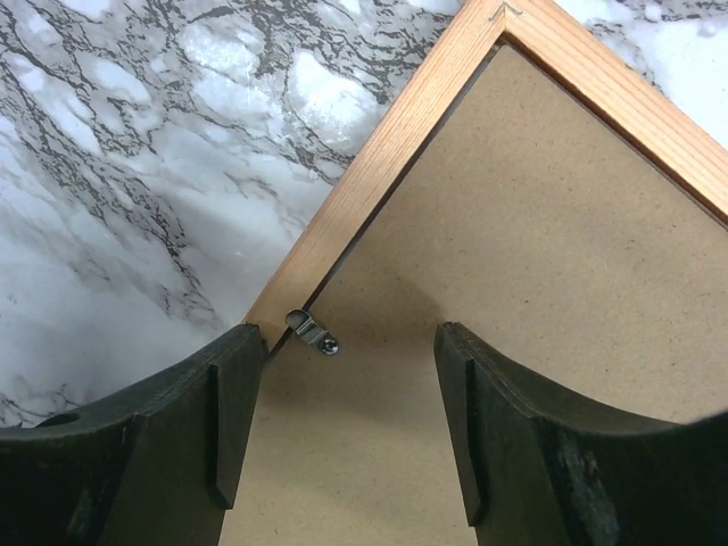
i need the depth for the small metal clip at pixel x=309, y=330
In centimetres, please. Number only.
15.6

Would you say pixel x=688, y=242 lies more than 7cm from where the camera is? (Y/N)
Y

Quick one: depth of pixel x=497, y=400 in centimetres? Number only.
8.7

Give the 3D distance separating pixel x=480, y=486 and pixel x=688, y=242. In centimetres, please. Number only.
11.6

